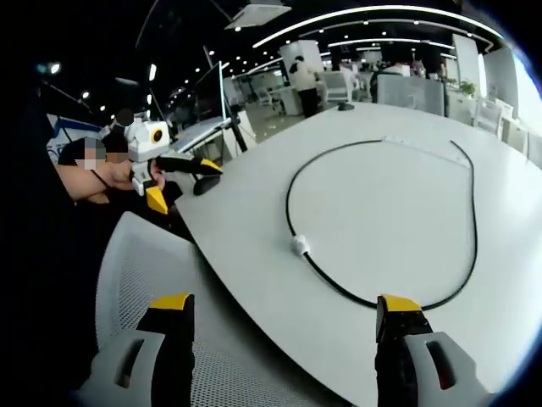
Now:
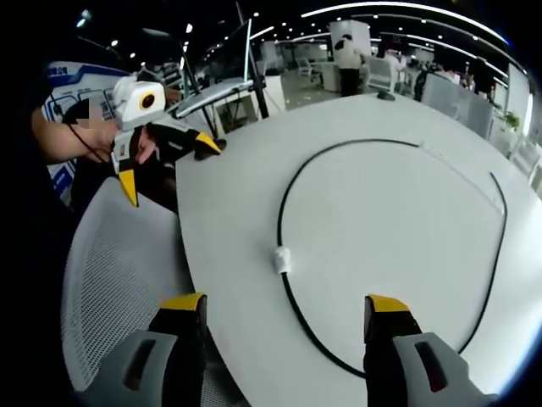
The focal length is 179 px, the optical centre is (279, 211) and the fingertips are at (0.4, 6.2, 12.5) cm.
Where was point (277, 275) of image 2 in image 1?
[300, 257]
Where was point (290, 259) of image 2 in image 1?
[306, 242]
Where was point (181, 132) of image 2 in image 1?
[187, 161]
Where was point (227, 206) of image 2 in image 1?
[238, 221]
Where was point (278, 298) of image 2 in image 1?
[305, 273]
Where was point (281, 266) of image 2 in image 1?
[301, 248]
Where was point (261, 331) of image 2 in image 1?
[297, 301]
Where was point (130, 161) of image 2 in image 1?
[153, 182]
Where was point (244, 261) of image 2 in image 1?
[268, 255]
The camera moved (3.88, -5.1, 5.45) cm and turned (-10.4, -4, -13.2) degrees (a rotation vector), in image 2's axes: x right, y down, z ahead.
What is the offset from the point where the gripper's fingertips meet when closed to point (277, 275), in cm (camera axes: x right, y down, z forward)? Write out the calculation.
Same point in image 1: (300, 257)
Lens distortion: small
Without the rotation = (300, 257) rotated by (10.4, 4, 13.2) degrees = (305, 229)
Disparity in y = 229 - 275 = -46 px
Pixels from centre = 229 - 211 = 18 px
Depth = (focal length * move down - pixels from centre * move ahead) / disparity = (179 * (-5.1) - 18 * 5.45) / (-46) = (-912.9 - 98.1) / (-46) = -1011 / (-46) = 22.0 cm
Right of the camera ≈ -0.2 cm
Down from the camera ≈ 8.3 cm
Offset = (right, down, depth) - fingertips = (-0.2, 8.3, 22.0) - (0.4, 6.2, 12.5) = (-0.6, 2.1, 9.5) cm
Between the fingers? no
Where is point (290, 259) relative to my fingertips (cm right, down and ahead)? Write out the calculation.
Same point in image 1: (306, 242)
Lens distortion: small
Without the rotation = (306, 242) rotated by (10.4, 4, 13.2) degrees = (314, 216)
Disparity in y = 216 - 259 = -43 px
Pixels from centre = 216 - 211 = 5 px
Depth = (focal length * move down - pixels from centre * move ahead) / disparity = (179 * (-5.1) - 5 * 5.45) / (-43) = (-912.9 - 27.25) / (-43) = -940.15 / (-43) = 21.9 cm
Right of the camera = (x - centre x) * depth / focal length = (290 - 279) * 21.9 / 179 = 1.3 cm
Down from the camera = (y - centre y) * depth / focal length = (259 - 211) * 21.9 / 179 = 5.9 cm
Offset = (right, down, depth) - fingertips = (1.3, 5.9, 21.9) - (0.4, 6.2, 12.5) = (0.9, -0.3, 9.4) cm
Between the fingers? no
